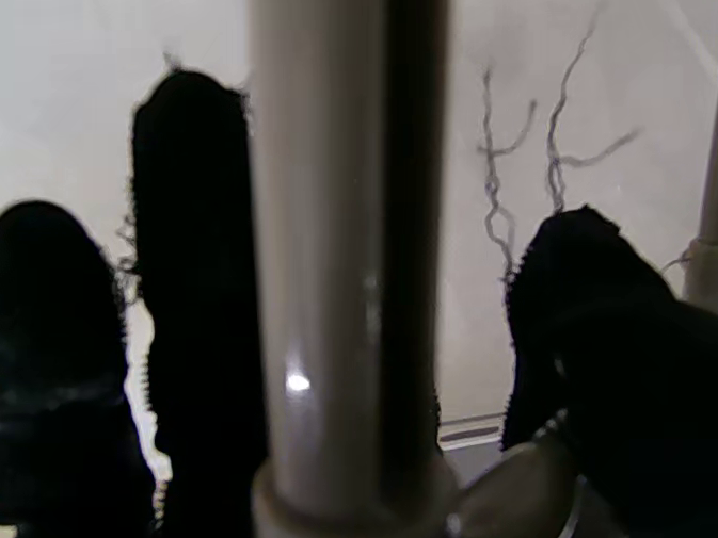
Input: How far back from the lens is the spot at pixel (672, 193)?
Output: about 14.0 in
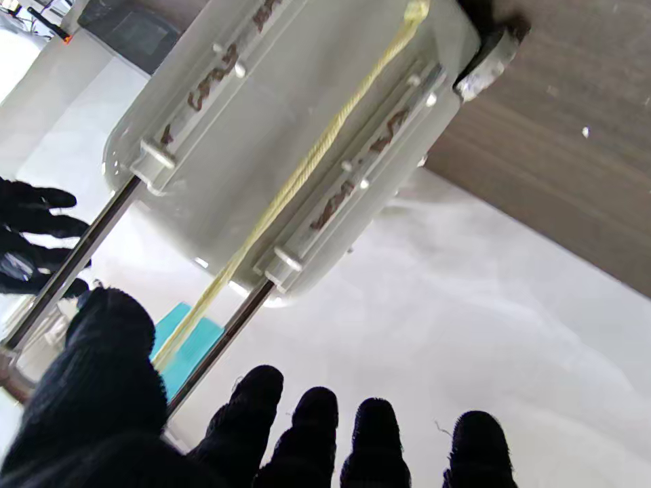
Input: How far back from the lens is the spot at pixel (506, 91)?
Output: about 13.4 in
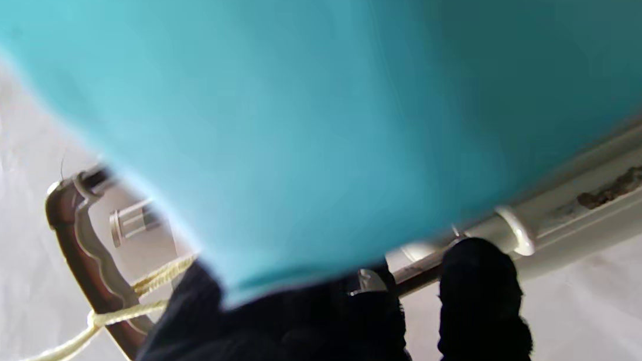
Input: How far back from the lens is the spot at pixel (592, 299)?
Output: about 13.0 in
